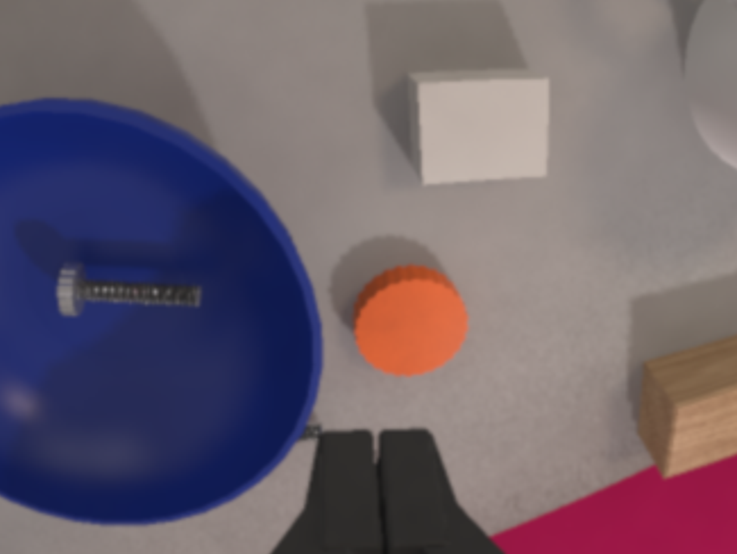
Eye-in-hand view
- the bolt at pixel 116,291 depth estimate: 20.6 cm
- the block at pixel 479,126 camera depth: 19.2 cm
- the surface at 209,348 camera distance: 23.4 cm
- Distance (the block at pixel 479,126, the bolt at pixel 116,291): 13.4 cm
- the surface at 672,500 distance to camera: 57.4 cm
